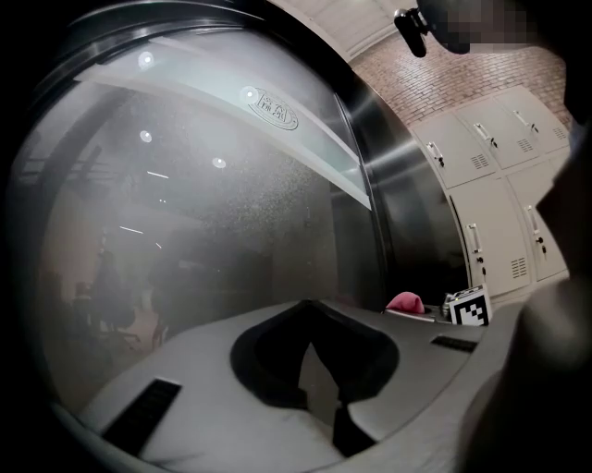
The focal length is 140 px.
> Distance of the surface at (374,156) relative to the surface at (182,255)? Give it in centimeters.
66.7 centimeters
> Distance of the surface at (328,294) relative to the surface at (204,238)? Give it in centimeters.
17.5 centimeters
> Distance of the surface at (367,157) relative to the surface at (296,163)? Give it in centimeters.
44.9 centimeters
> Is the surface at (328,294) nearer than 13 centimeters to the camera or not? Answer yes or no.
no
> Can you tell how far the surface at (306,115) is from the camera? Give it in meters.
0.295 meters
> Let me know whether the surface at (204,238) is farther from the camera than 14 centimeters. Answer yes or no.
no
